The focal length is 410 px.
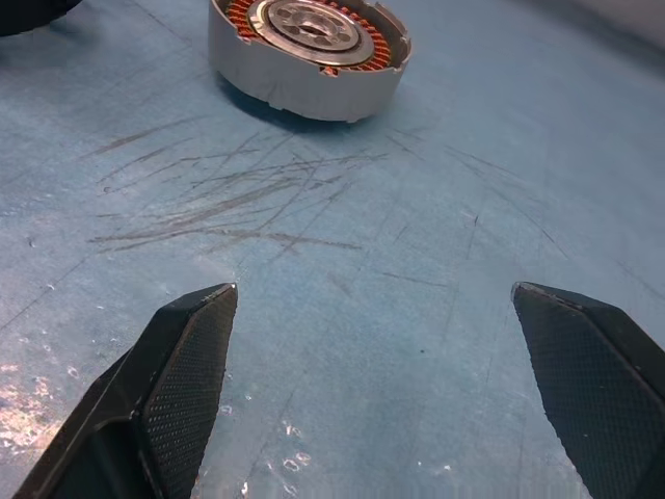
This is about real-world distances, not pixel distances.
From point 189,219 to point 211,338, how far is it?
6.9cm

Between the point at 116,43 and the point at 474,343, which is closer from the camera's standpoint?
the point at 474,343

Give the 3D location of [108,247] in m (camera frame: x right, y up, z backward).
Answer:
(-0.070, 0.000, -0.127)

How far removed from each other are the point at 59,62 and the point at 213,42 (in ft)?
0.210

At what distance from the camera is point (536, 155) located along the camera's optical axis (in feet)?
0.811

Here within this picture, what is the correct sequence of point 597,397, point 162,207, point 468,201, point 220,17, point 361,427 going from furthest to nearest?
point 468,201, point 220,17, point 162,207, point 361,427, point 597,397

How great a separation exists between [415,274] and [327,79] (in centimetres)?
8.8

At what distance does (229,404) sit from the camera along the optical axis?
0.110 metres

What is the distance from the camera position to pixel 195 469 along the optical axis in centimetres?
7.5

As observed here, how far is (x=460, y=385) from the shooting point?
0.137 m

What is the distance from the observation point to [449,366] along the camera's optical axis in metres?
0.140

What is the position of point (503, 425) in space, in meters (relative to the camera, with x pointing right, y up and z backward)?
(0.057, -0.058, -0.133)

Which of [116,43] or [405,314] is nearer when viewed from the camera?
[405,314]

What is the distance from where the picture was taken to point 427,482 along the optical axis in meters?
0.114

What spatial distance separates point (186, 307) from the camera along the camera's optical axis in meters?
0.080

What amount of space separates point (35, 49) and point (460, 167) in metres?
0.202

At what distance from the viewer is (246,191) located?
158 millimetres

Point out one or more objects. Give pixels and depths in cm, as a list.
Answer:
- motor housing (308, 52): 17.9 cm
